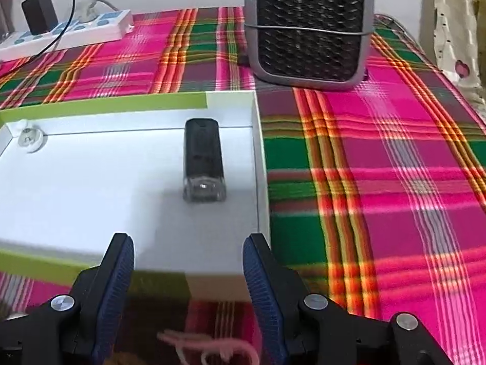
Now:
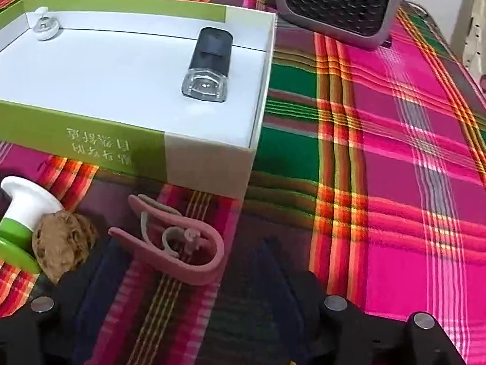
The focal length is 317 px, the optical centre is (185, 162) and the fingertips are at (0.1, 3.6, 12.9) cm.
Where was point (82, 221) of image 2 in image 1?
[132, 362]
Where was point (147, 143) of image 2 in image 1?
[168, 279]
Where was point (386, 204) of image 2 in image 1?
[392, 262]
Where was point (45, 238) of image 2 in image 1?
out of view
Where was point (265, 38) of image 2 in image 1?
[249, 115]
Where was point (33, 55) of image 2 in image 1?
[24, 170]
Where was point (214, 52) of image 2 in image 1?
[206, 155]
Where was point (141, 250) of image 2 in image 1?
out of view
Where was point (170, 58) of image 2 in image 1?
[160, 156]
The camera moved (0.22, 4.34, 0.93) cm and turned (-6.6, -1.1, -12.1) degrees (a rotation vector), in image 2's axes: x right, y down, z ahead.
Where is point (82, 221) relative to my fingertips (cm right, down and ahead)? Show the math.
Same point in image 1: (132, 362)
Lens distortion: too large to triangulate
Depth ≈ 12.1 cm
Right of the camera ≈ -4.1 cm
Down from the camera ≈ 2.4 cm
From the fingertips = (right, down, depth) - fingertips = (-4.1, 2.4, 12.1) - (0.1, 3.6, 12.9) = (-4.2, -1.2, -0.8) cm
Would the fingertips close on that exact spot? maybe
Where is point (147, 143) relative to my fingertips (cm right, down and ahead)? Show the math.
Same point in image 1: (168, 279)
Lens distortion: small
With the camera's turn undone = (168, 279) rotated by (6.6, 1.1, 12.1) degrees = (155, 234)
Parallax in y = 234 - 143 = 91 px
Pixels from centre = 234 - 162 = 72 px
Depth = (focal length * move down - pixels from centre * move ahead) / parallax = (317 * 4.34 - 72 * 0.93) / 91 = (1375.78 - 66.96) / 91 = 1308.82 / 91 = 14.4 cm
Right of the camera = (x - centre x) * depth / focal length = (147 - 185) * 14.4 / 317 = -1.7 cm
Down from the camera = (y - centre y) * depth / focal length = (143 - 162) * 14.4 / 317 = -0.9 cm
From the fingertips = (right, down, depth) - fingertips = (-1.7, -0.9, 14.4) - (0.1, 3.6, 12.9) = (-1.8, -4.5, 1.5) cm
Would the fingertips close on that exact spot? no
